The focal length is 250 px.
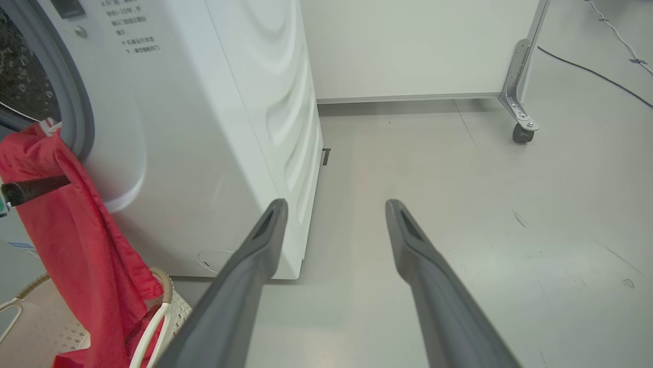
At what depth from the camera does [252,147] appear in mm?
294

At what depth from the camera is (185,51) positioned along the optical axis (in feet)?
0.62

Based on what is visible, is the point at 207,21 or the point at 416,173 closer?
the point at 207,21

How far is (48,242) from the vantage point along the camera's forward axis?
0.32 m

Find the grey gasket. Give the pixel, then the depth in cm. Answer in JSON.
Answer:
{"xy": [77, 101], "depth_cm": 24.5}

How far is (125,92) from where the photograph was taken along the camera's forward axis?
23.0 cm

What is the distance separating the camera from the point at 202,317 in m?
0.06

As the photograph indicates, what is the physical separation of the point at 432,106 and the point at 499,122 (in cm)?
22.5

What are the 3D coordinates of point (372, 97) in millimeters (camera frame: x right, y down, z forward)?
(166, -351, 823)

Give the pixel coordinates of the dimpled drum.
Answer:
[20, 77]

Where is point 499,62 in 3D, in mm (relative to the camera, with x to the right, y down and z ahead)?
(509, -404, 696)

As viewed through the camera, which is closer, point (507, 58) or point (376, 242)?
point (376, 242)

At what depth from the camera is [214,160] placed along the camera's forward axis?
26.2 centimetres

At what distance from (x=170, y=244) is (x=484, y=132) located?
854 millimetres

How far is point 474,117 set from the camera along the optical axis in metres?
0.81

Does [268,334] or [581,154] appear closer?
[268,334]

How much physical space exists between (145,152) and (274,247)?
0.821 feet

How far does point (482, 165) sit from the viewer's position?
648 millimetres

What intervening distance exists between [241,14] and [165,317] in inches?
15.15
